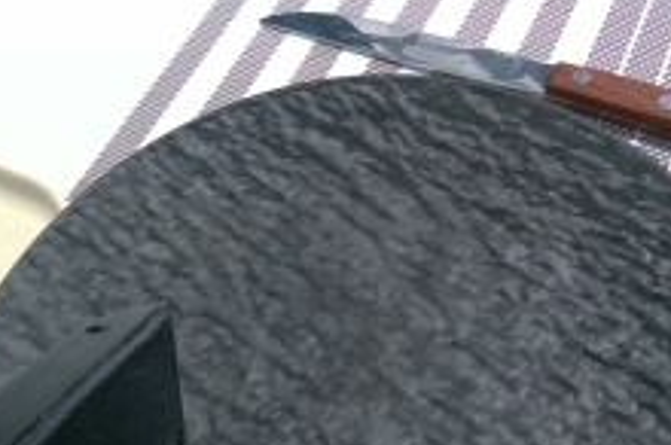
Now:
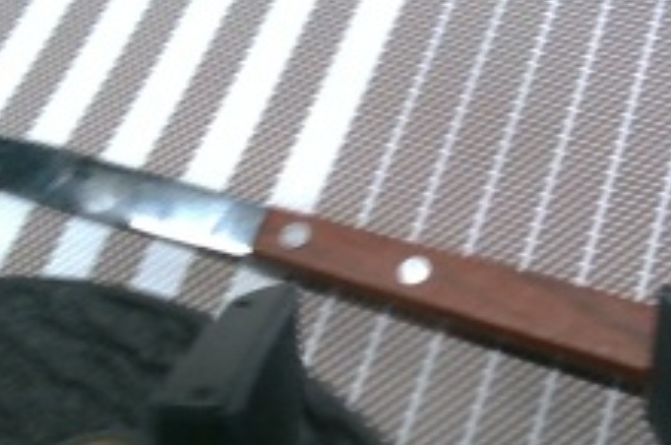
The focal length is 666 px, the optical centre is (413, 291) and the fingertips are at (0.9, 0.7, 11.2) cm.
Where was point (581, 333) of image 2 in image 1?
out of view
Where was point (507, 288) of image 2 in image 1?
out of view
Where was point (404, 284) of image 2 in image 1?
[661, 110]
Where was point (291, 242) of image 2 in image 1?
[579, 81]
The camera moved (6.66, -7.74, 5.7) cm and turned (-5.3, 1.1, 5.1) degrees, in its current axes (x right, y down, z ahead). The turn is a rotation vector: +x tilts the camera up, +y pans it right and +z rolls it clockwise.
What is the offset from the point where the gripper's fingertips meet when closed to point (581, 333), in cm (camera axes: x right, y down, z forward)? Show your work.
Same point in image 1: out of view, so can't triangulate
Estimated depth: about 13.0 cm
Right of the camera = (x - centre x) * depth / focal length = (581 - 413) * 13.0 / 666 = 3.3 cm
Down from the camera = (y - centre y) * depth / focal length = (333 - 291) * 13.0 / 666 = 0.8 cm
Offset = (right, down, depth) - fingertips = (3.3, 0.8, 13.0) - (0.9, 0.7, 11.2) = (2.4, 0.1, 1.8) cm
Would closing now pinch that exact spot? no
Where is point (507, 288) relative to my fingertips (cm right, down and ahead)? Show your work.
Same point in image 1: out of view, so can't triangulate
Estimated depth: about 13.4 cm
Right of the camera = (x - centre x) * depth / focal length = (507 - 413) * 13.4 / 666 = 1.9 cm
Down from the camera = (y - centre y) * depth / focal length = (288 - 291) * 13.4 / 666 = -0.1 cm
Offset = (right, down, depth) - fingertips = (1.9, -0.1, 13.4) - (0.9, 0.7, 11.2) = (1.0, -0.8, 2.2) cm
Would closing now pinch that exact spot? no
